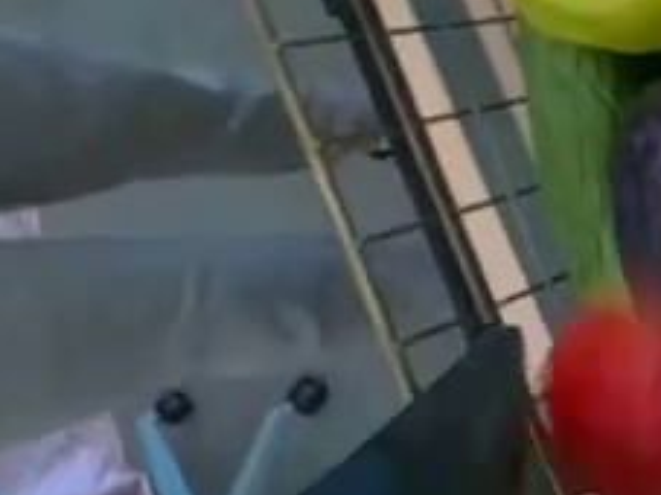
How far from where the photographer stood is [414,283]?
371 mm

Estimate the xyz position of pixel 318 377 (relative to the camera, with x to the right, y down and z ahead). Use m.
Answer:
(-0.010, 0.217, 1.645)

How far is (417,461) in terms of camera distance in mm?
73

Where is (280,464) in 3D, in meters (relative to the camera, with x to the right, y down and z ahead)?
(-0.075, 0.379, 1.732)

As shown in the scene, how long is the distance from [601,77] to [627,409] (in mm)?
166

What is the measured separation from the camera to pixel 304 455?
170.7cm

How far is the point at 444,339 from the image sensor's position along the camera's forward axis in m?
0.37

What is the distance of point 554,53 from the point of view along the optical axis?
25.2 cm

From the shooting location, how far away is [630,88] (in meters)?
0.24

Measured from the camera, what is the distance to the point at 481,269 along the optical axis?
1.208 feet

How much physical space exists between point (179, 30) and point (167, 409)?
70.4 cm

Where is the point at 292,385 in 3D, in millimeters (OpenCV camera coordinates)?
(-54, 235, 1675)

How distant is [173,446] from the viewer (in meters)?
1.95

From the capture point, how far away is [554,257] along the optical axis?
345 mm
